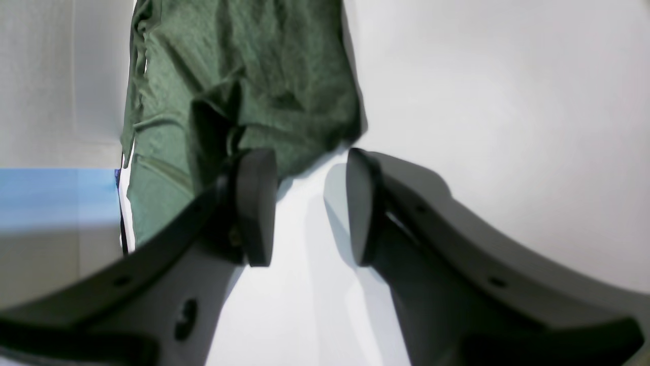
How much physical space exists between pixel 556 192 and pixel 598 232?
0.013 metres

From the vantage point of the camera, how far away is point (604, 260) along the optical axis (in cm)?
6.6

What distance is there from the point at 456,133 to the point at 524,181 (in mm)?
24

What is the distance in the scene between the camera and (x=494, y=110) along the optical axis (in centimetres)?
8.3

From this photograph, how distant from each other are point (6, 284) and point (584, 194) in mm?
1004

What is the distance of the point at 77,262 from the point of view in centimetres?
71.0

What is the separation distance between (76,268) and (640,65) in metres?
0.982

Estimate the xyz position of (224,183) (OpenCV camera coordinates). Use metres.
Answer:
(-0.030, 0.000, 0.085)

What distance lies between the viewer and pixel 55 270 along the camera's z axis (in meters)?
0.680

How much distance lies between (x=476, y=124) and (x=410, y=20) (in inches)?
1.86

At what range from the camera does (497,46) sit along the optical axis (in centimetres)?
8.2

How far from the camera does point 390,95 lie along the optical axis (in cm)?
10.9

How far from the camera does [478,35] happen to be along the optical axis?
0.086 m

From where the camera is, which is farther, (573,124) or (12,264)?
(12,264)

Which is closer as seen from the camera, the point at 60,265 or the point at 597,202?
the point at 597,202

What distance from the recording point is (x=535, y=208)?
0.076 m

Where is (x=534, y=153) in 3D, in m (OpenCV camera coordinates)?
(0.058, -0.008, 0.076)

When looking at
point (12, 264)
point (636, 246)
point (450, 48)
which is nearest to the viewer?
point (636, 246)

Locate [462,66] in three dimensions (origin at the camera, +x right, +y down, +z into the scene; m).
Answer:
(0.044, -0.038, 0.089)

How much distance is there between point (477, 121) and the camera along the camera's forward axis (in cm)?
8.7

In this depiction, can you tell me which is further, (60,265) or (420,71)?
(60,265)

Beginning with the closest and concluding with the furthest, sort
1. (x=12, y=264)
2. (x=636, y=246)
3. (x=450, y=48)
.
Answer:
(x=636, y=246) < (x=450, y=48) < (x=12, y=264)
